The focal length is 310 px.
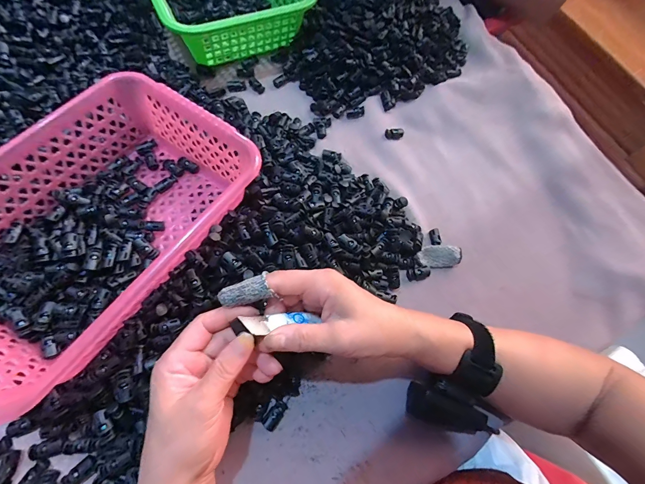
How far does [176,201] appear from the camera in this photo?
375 mm

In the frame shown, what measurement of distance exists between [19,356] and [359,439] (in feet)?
1.07

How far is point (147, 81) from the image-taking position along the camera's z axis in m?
0.35

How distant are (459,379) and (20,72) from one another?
637 millimetres

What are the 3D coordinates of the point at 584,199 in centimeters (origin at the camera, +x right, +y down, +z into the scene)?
(36.6, -5.9, 43.0)

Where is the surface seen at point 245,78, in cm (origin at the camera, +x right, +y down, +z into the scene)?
(-11.9, -25.1, 47.1)

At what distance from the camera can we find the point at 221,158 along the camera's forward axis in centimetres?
35.5

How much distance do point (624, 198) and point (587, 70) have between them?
3.256 feet

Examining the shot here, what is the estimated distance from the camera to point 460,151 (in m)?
0.45

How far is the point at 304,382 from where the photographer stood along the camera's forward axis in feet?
1.05

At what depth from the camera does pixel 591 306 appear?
0.38m

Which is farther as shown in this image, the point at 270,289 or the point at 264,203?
the point at 264,203

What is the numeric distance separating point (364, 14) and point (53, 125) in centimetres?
44.0

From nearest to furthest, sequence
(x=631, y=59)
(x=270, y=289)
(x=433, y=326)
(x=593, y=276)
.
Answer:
(x=270, y=289) → (x=433, y=326) → (x=593, y=276) → (x=631, y=59)

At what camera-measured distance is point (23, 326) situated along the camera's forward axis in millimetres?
293

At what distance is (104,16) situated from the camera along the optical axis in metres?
0.48

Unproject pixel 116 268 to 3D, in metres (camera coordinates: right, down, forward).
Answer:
(-0.218, 0.028, 0.327)

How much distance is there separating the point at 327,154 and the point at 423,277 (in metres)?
0.21

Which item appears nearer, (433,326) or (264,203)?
(433,326)

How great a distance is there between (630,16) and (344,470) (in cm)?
196.7

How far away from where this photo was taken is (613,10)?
133.3cm

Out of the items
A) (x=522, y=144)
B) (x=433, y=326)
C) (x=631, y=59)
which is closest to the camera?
(x=433, y=326)

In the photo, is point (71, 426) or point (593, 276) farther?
point (593, 276)
